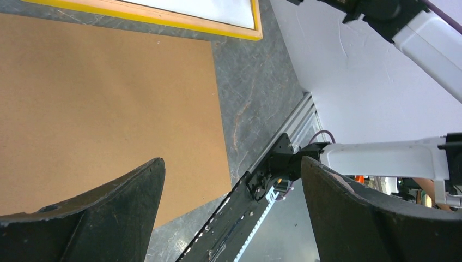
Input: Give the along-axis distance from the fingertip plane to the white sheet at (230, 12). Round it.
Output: Approx. 17 inches.
